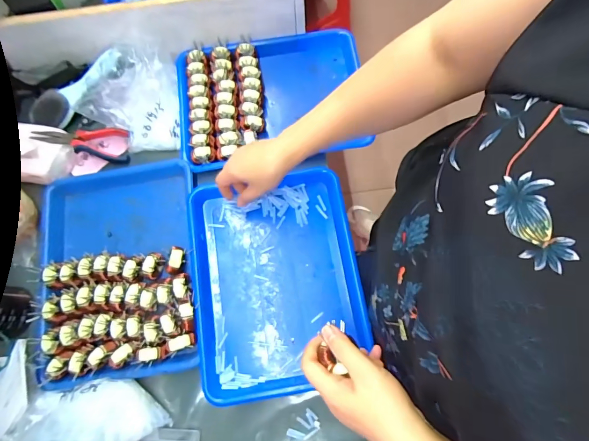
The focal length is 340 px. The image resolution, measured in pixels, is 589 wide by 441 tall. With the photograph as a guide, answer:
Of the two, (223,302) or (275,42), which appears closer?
(223,302)

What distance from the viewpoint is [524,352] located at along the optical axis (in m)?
0.170

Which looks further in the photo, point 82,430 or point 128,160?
point 128,160

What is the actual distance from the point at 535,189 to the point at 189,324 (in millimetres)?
453

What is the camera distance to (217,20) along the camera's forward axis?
23.30 inches

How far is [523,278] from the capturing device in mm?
176

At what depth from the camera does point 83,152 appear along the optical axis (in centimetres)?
59.1

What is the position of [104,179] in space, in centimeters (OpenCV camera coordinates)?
(-32.0, -6.9, 57.9)

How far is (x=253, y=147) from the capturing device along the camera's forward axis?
0.471 meters

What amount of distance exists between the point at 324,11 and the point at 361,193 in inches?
39.79

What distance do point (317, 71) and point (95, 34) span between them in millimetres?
390

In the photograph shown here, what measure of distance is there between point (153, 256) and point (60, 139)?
267 mm

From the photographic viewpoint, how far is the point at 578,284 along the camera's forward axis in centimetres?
15.7

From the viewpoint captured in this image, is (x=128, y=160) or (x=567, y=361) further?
(x=128, y=160)

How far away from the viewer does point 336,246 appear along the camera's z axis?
21.83 inches

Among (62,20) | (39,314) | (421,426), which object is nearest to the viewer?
(421,426)

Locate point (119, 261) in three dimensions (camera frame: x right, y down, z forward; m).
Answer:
(-0.263, 0.063, 0.517)

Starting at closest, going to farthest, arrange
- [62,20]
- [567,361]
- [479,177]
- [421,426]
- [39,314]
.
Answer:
[567,361] → [479,177] → [421,426] → [39,314] → [62,20]

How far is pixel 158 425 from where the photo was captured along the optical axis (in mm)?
471

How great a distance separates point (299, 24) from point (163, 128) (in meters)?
0.309

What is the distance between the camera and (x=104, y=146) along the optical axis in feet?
1.995

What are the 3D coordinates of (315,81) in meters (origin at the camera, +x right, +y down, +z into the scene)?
(0.039, -0.264, 0.652)

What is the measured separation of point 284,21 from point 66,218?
1.660 feet
